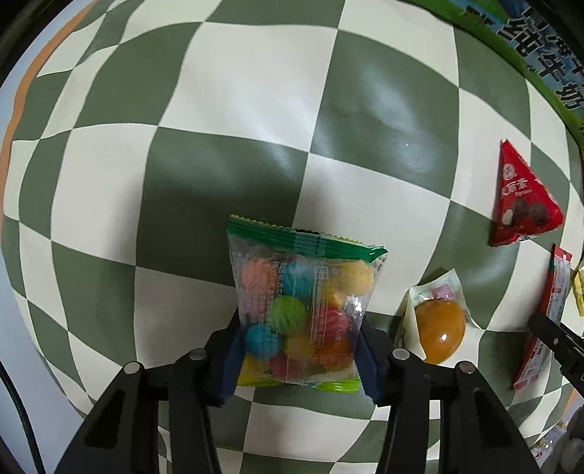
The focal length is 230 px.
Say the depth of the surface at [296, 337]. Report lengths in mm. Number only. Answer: 90
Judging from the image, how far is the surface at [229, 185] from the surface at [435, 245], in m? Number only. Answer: 0.108
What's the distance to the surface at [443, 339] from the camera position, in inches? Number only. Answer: 3.8
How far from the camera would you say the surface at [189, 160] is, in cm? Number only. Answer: 10.2
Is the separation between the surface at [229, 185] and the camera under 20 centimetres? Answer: Yes
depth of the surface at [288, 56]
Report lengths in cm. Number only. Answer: 9.4
